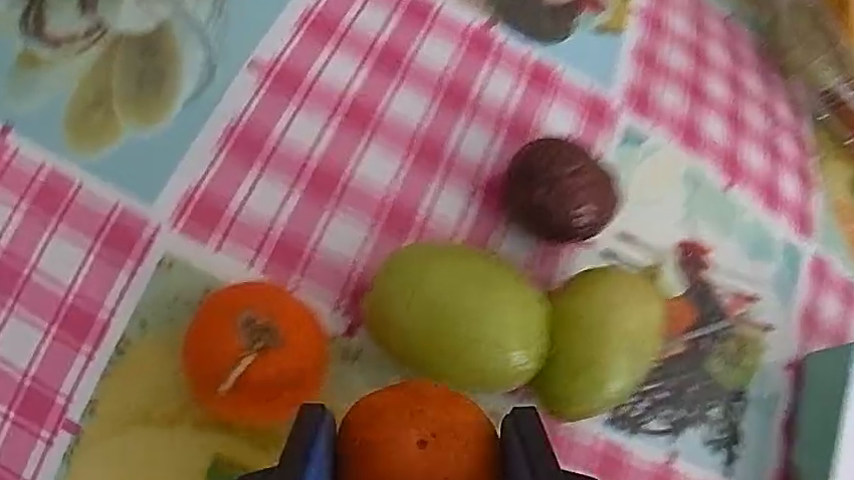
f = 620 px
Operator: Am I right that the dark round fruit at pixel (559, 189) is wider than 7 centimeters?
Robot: no
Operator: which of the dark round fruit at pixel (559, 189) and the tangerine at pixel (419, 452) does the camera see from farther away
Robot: dark round fruit
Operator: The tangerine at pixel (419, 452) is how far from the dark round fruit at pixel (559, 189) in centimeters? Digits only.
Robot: 10.4
